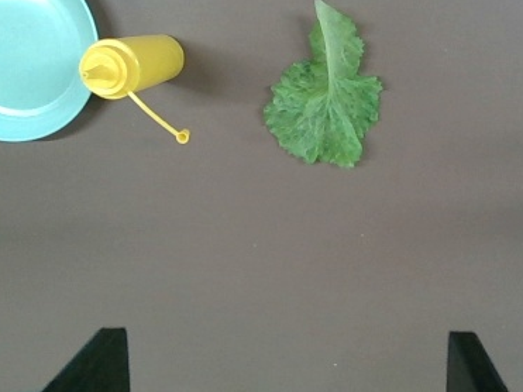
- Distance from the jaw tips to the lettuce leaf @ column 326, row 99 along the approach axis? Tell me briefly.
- The approach-axis offset between the TCP and the lettuce leaf @ column 326, row 99 is 40.4 centimeters.
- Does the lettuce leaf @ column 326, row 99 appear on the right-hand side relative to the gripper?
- Yes.
